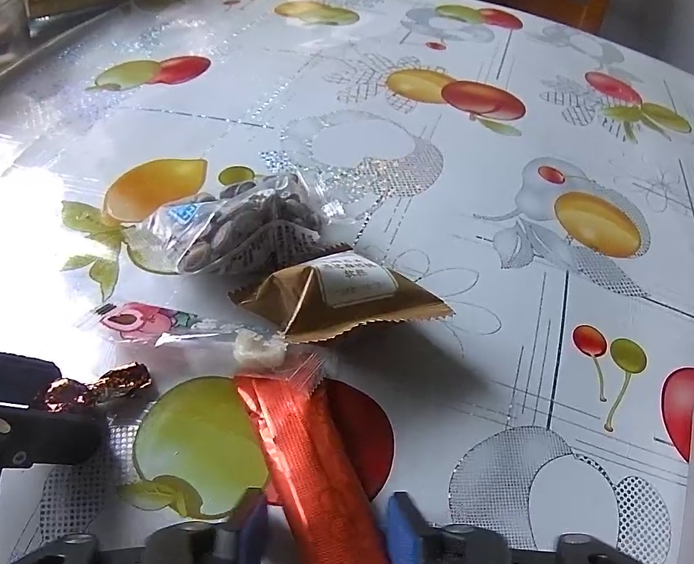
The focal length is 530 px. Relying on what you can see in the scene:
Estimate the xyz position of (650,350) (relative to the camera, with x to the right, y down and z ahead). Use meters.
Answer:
(0.142, 0.026, 0.219)

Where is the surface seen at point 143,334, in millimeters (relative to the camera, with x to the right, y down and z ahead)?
(-81, 19, 201)

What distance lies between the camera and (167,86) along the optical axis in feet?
1.188

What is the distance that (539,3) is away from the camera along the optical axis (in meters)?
1.134

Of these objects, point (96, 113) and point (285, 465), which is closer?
point (285, 465)

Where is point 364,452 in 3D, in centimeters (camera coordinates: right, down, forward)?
(0.6, 5.9, 17.9)

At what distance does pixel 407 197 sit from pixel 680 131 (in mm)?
292

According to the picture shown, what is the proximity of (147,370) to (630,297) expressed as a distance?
226 mm

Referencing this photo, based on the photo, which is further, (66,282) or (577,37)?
(577,37)

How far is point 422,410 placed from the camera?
0.192 metres

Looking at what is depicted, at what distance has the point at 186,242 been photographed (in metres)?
0.201

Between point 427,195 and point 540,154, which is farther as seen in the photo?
point 540,154

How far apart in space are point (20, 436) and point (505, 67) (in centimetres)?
43.2

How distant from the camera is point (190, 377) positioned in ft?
0.642

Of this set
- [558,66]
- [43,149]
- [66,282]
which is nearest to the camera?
[66,282]

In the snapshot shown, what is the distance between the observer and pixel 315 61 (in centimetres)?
39.4

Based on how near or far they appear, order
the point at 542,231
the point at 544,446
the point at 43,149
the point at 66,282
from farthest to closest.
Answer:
1. the point at 43,149
2. the point at 542,231
3. the point at 66,282
4. the point at 544,446

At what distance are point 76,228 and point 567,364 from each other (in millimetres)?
247

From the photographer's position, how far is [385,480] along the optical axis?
0.172 meters

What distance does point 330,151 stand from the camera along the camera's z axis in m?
0.305

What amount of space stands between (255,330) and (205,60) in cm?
28.6

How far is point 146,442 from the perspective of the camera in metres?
0.176

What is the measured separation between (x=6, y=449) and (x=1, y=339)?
102 millimetres
